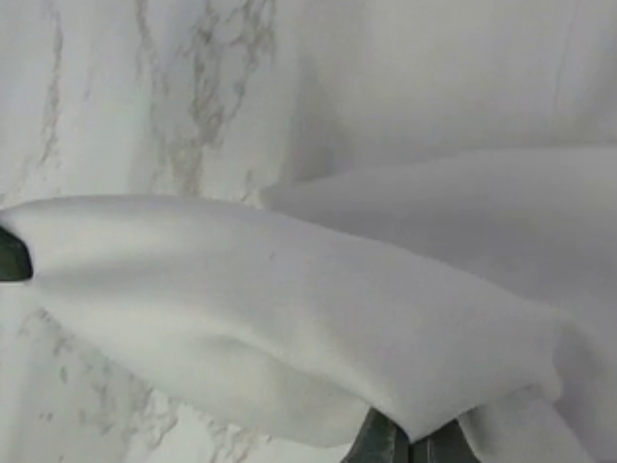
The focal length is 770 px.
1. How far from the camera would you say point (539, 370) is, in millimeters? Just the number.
135
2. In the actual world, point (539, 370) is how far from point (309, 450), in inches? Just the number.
7.7
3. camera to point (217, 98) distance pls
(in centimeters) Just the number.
37.5
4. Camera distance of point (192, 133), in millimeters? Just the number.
388
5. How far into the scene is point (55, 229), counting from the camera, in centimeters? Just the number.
24.5
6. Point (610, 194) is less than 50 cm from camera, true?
yep
